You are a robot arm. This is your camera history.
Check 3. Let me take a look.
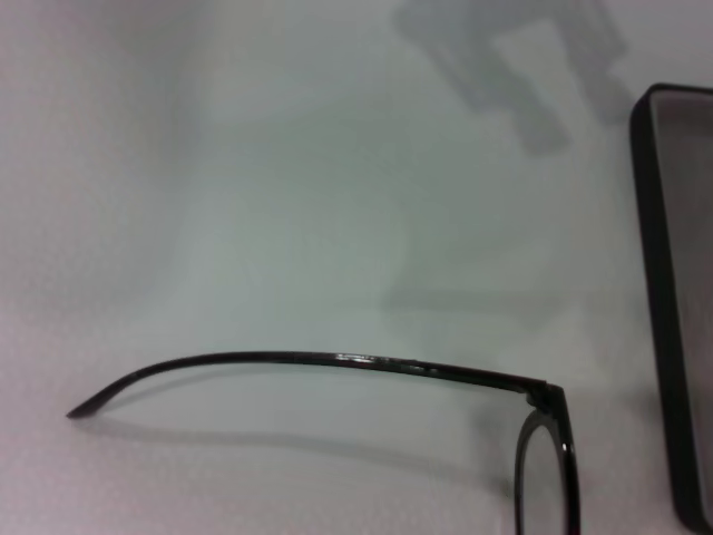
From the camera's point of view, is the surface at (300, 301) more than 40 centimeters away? No
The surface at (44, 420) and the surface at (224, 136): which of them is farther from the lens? I'd go with the surface at (224, 136).
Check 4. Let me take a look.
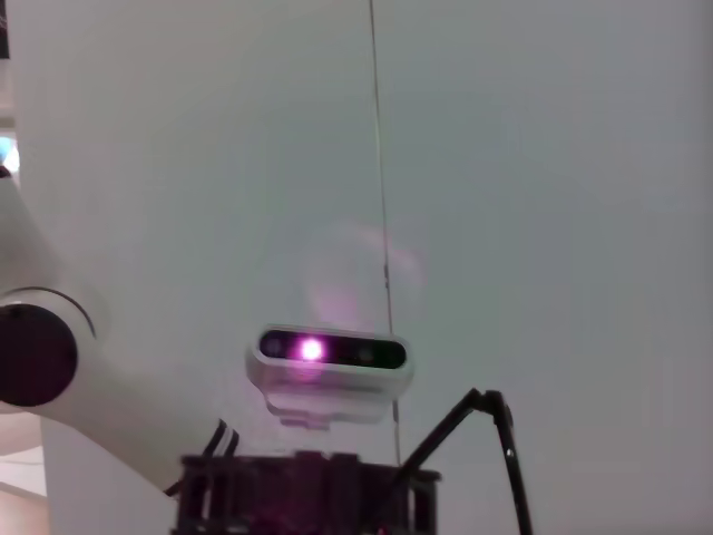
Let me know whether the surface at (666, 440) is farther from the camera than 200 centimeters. No
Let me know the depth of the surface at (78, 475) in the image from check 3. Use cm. Roughly 18.9 centimeters.
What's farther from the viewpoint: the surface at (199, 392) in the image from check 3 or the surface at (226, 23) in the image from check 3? The surface at (226, 23) in the image from check 3, by depth.
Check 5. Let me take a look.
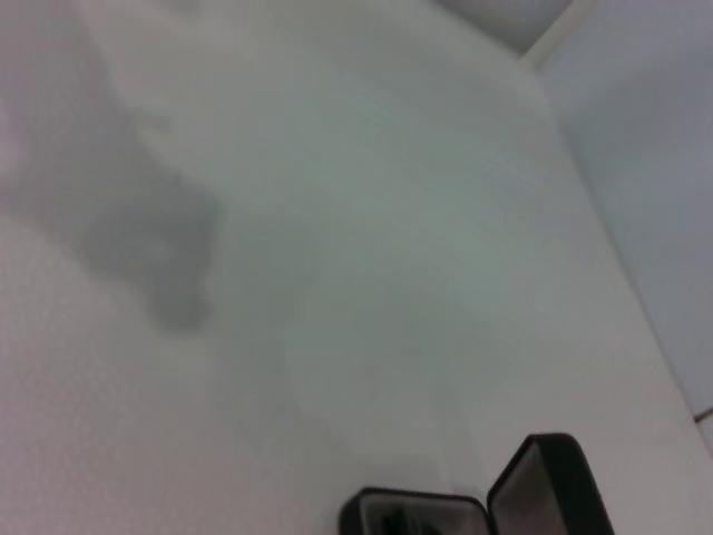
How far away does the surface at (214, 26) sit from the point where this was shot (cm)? 39.8 centimeters from the camera.
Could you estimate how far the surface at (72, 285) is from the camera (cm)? Looks like 24.0 centimeters.
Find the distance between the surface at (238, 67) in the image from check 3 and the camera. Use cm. 23.3 centimeters or so.
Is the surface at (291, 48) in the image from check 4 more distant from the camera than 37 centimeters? Yes
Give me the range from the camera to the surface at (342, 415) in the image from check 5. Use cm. The surface at (342, 415) in the image from check 5 sits about 27.7 centimeters away.
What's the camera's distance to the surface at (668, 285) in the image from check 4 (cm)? Close to 77.4 centimeters.
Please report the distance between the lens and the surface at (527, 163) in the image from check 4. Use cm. I'd estimate 76.5 centimeters.
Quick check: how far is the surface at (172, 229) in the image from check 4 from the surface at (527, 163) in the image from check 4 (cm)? Around 41.1 centimeters.
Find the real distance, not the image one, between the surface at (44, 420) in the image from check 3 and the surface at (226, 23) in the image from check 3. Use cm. I'd say 14.3 centimeters.
